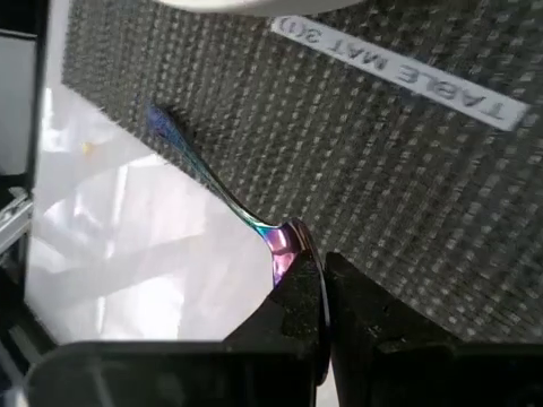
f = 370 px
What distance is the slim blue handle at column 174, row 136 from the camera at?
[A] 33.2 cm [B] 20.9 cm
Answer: B
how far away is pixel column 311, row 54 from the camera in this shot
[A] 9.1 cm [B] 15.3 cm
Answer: B
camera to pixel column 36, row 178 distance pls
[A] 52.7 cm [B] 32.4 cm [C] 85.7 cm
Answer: B
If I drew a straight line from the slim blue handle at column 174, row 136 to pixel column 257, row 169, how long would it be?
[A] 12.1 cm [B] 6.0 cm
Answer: B
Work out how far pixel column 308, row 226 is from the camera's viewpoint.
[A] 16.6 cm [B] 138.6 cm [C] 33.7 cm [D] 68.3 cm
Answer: A
